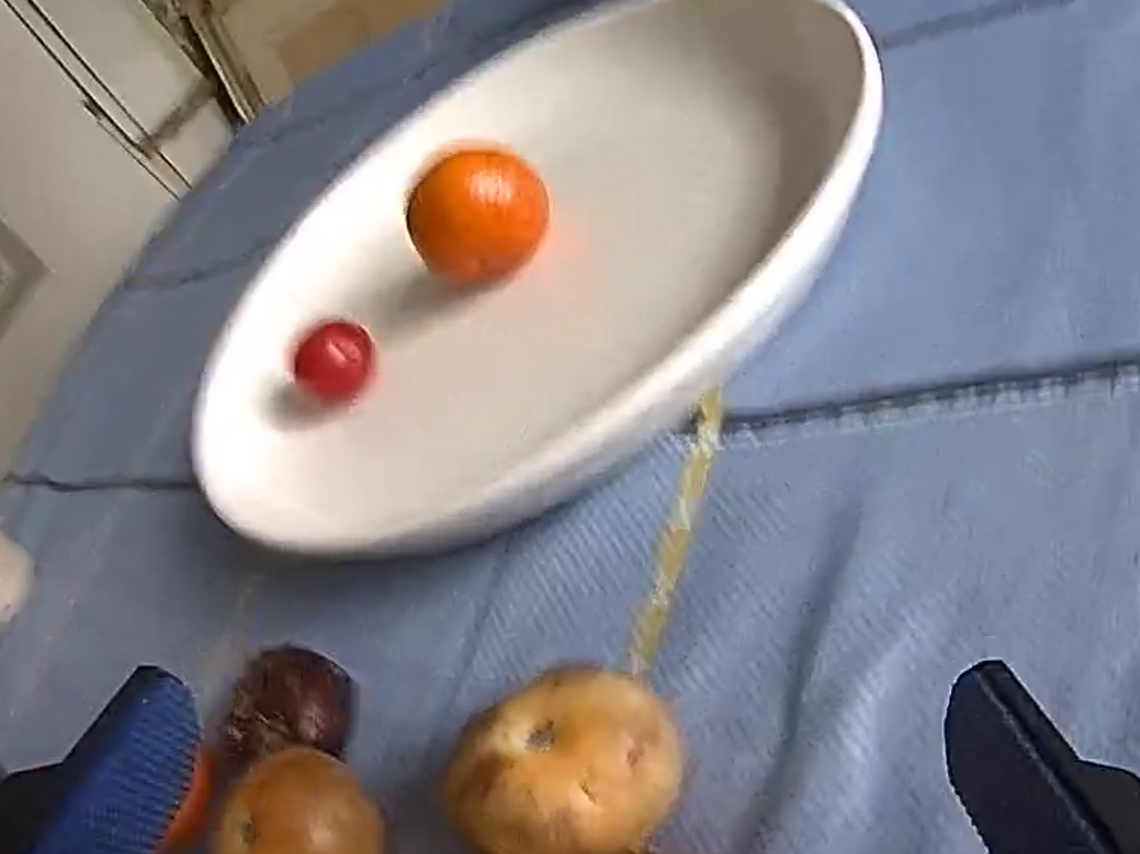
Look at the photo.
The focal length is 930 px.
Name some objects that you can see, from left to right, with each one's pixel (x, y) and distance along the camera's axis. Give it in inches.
1. dark brown chestnut: [286, 696], 8.6 in
2. red cherry tomato: [334, 362], 12.0 in
3. orange fruit: [480, 213], 11.6 in

